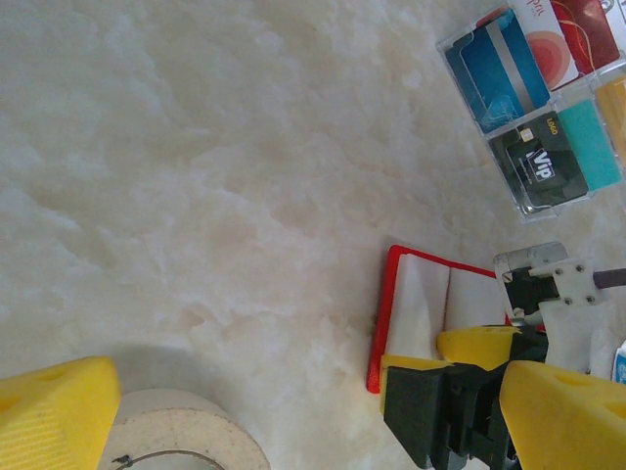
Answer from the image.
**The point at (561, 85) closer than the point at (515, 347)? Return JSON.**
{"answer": false}

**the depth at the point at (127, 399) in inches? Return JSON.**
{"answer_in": 7.1}

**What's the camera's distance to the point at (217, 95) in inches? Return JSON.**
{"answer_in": 9.2}

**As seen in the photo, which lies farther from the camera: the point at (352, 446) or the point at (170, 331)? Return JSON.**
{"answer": "point at (352, 446)"}

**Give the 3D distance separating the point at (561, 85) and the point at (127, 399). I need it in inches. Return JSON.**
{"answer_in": 15.9}

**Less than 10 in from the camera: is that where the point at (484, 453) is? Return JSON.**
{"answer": true}

